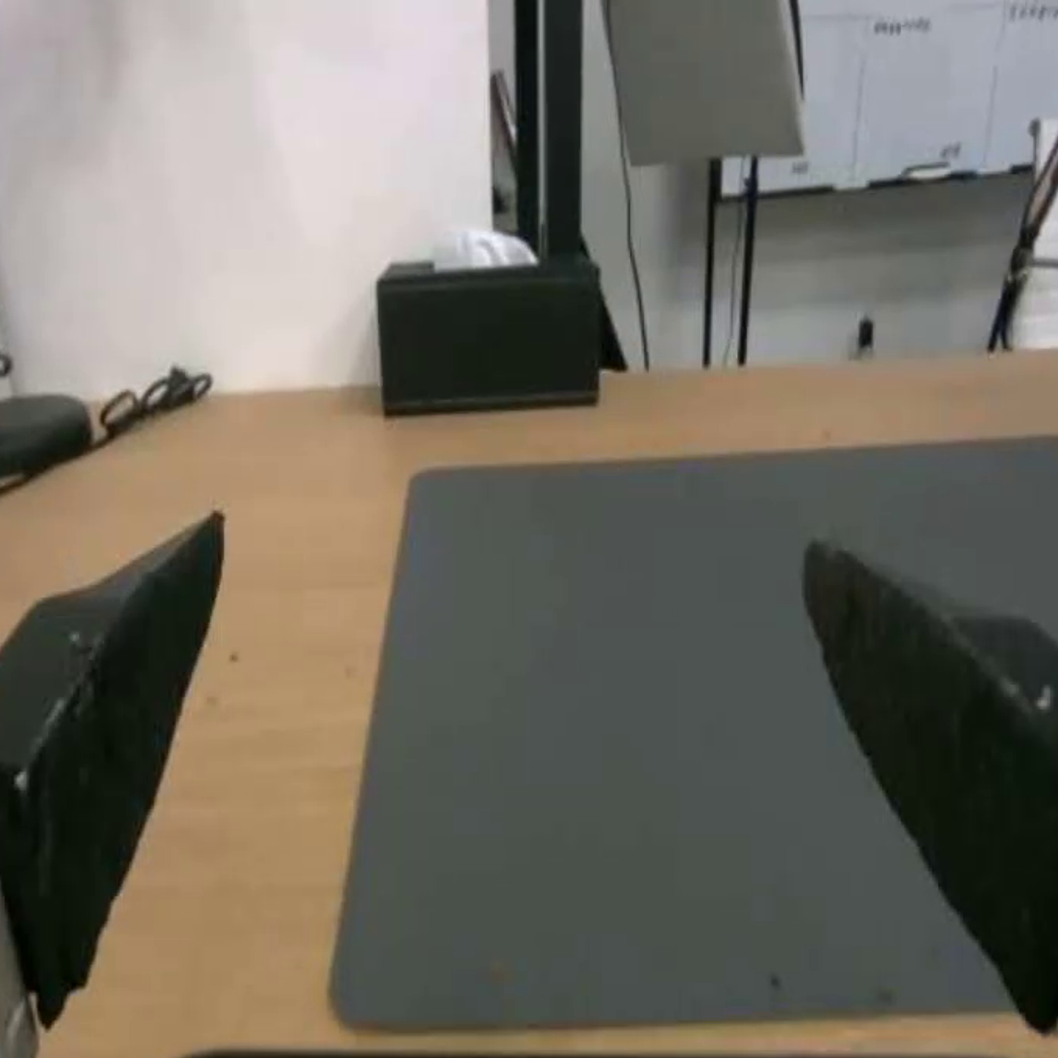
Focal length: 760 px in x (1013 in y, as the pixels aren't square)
How far off is the black tissue box located at (476, 339) from whoever took this picture in mm? No need to be exact. Spell it out. -> Six hundred eighty-seven millimetres.
What's the span of the black tissue box located at (476, 339) along its longest direction in mm? No need to be exact. Spell it out. -> One hundred ninety-nine millimetres.
